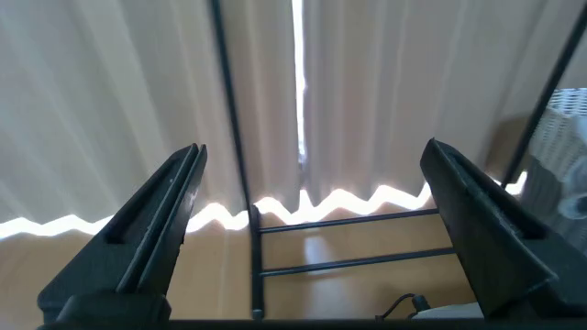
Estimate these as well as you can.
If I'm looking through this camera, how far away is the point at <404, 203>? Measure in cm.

I'd estimate 108.0 cm.

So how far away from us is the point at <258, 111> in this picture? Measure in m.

The point at <258, 111> sits about 0.894 m away.

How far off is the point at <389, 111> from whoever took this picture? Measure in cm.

Somewhere near 89.9 cm.

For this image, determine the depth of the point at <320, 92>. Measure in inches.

I'd estimate 32.8 in.

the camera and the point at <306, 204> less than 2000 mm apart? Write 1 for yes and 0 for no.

1

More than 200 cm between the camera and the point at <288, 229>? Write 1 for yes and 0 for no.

0

